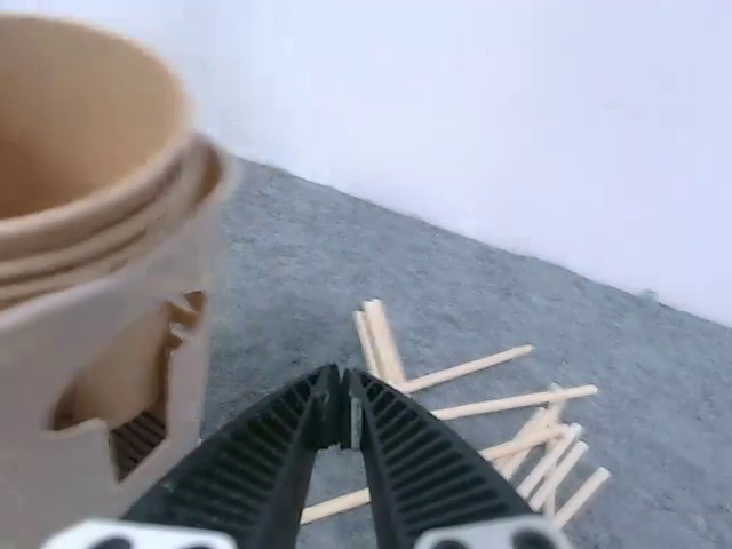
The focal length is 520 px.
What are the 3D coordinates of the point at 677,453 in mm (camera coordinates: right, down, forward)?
(189, 109, 312)

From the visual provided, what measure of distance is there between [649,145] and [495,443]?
9.16 inches

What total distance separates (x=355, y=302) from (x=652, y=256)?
24.8cm

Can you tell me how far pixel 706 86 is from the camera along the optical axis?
0.328m

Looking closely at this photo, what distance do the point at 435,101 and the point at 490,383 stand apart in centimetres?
20.0

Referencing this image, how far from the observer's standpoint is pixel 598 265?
43.4cm

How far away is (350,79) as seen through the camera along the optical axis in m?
0.375

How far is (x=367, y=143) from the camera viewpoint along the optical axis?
406 mm

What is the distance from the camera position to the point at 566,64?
340 millimetres

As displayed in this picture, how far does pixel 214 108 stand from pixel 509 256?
0.266 metres

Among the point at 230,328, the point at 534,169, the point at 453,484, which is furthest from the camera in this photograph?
the point at 534,169

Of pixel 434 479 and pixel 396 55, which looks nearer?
pixel 434 479

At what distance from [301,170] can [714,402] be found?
0.345 metres

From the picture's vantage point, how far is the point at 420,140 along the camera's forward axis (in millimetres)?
395

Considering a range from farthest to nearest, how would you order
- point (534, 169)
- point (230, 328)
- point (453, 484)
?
1. point (534, 169)
2. point (230, 328)
3. point (453, 484)

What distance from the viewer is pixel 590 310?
39.6 cm

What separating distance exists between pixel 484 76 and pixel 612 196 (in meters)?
0.135

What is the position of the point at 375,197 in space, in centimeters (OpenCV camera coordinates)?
(1.1, -6.4, 43.9)

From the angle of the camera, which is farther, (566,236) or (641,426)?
(566,236)

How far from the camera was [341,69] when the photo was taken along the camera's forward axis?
0.372 meters

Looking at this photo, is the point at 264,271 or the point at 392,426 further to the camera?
the point at 264,271

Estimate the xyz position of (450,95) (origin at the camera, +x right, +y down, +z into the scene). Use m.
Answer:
(0.062, -0.125, 0.368)

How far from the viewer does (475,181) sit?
1.341ft
